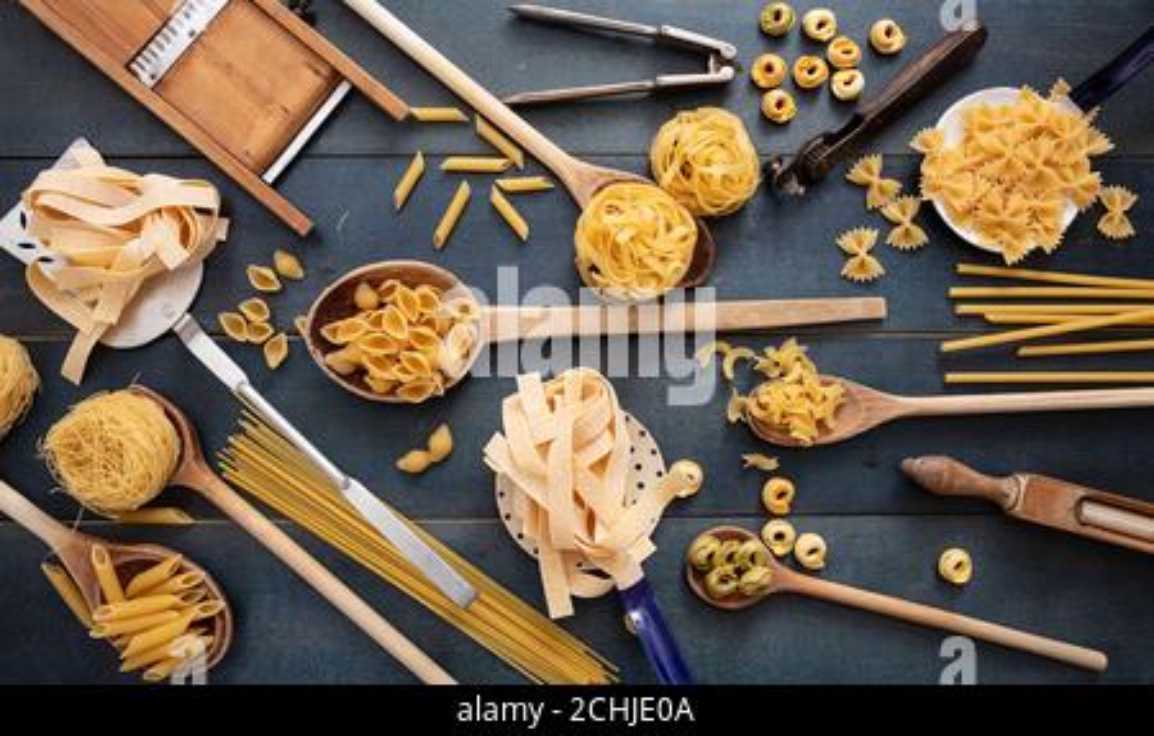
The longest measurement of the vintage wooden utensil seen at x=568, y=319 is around 31.8 cm.
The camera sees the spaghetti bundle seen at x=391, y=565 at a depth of 96.2 cm.
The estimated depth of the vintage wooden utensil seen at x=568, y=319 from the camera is 97.1 cm.
